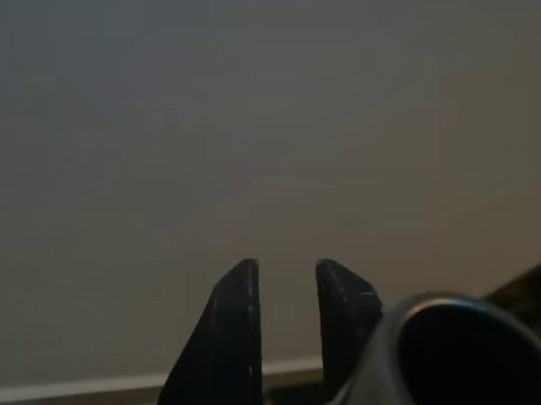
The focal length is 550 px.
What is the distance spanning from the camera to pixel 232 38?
321 millimetres

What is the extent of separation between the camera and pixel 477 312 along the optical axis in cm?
7.2

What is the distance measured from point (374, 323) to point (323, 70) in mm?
310

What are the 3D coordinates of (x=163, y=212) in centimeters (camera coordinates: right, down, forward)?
(-8.3, 0.8, 42.6)

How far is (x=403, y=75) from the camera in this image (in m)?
0.411

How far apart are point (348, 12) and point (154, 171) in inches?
6.53

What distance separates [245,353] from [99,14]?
24.4 cm

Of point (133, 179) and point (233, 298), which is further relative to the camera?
point (133, 179)

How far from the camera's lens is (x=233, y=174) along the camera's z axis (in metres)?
0.426

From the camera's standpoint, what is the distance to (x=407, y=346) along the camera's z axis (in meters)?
0.070

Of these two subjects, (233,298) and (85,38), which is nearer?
(233,298)

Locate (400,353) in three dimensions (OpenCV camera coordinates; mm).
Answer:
(16, 19, 68)

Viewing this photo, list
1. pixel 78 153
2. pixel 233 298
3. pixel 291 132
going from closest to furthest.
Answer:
pixel 233 298
pixel 78 153
pixel 291 132

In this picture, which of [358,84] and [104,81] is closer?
[104,81]

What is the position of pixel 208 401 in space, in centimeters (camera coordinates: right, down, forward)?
(-0.8, 2.6, 6.9)

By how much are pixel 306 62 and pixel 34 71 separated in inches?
6.55

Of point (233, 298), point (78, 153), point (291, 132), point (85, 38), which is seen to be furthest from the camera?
point (291, 132)

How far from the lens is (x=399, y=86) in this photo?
42.1 centimetres

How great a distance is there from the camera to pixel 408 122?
1.531 ft

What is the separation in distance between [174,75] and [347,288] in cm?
26.1

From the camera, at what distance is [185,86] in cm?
33.5

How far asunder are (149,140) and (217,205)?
106 mm

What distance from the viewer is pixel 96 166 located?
358 millimetres
